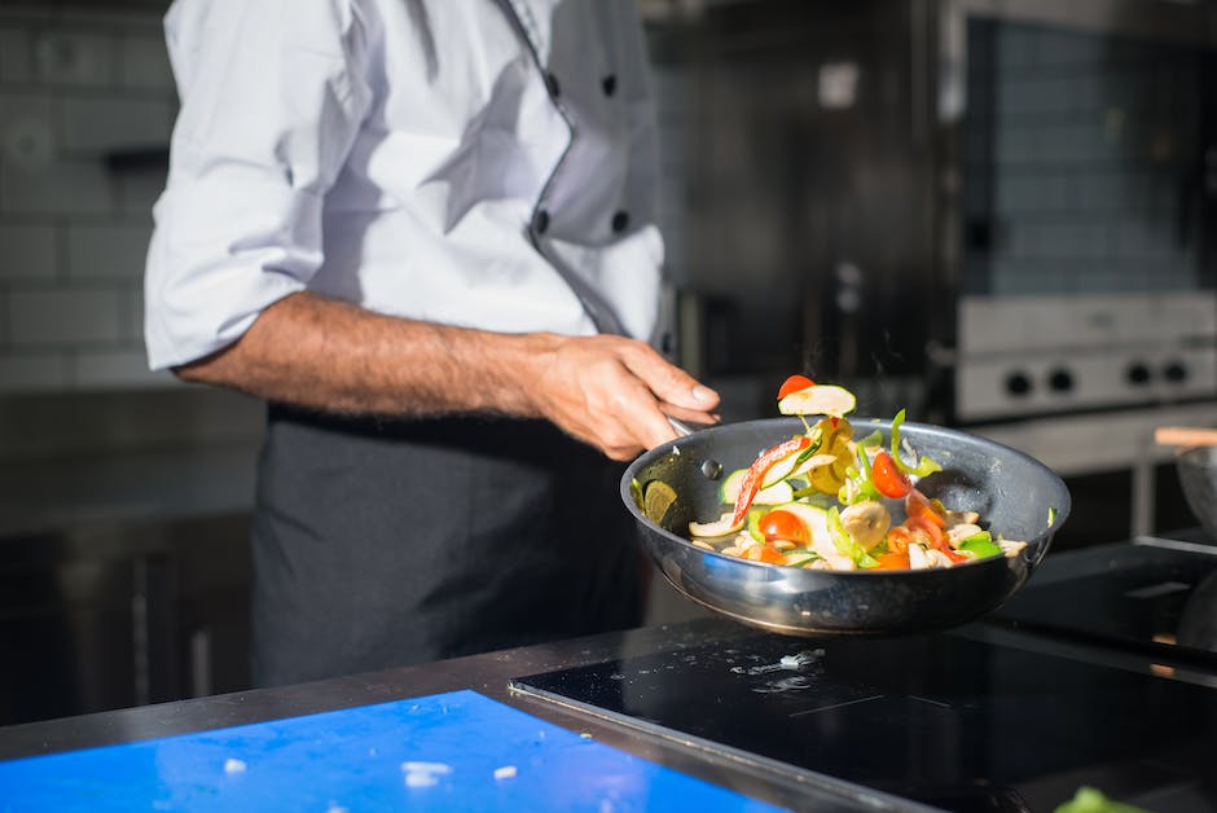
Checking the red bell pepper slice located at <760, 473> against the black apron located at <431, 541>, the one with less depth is the red bell pepper slice.
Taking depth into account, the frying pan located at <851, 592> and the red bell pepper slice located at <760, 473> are 0.14m apart.
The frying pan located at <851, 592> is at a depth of 1.32m.
